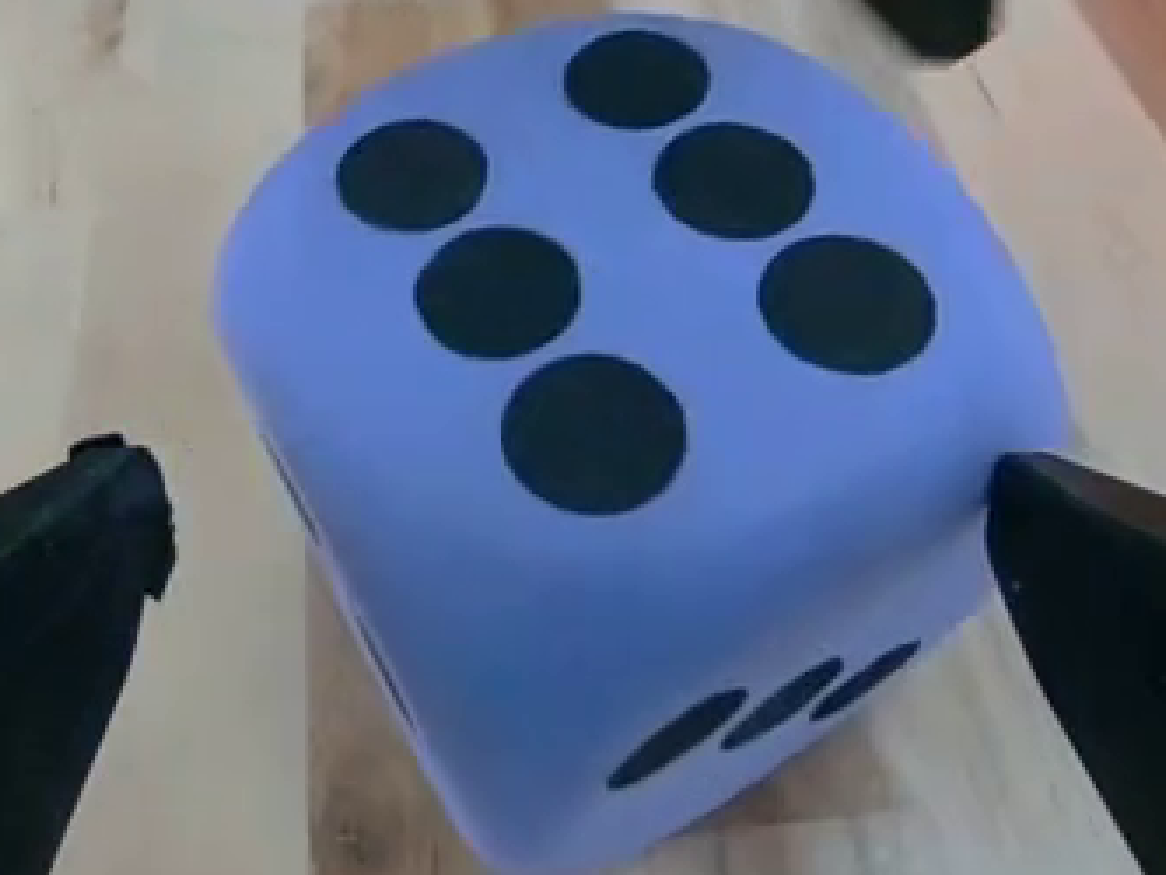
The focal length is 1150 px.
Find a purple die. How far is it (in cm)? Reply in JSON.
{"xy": [632, 421], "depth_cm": 10.4}
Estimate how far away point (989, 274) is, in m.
0.113
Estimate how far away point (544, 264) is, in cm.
11.4
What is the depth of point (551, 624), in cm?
9.8
